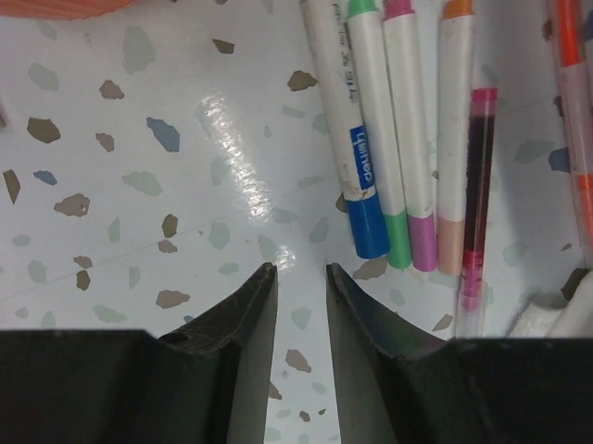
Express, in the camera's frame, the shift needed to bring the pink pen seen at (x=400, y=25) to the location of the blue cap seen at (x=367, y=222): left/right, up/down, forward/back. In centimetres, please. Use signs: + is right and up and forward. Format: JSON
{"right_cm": -0.9, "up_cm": -7.8, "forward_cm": 2.9}
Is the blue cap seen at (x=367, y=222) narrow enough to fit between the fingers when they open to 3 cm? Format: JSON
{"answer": true}
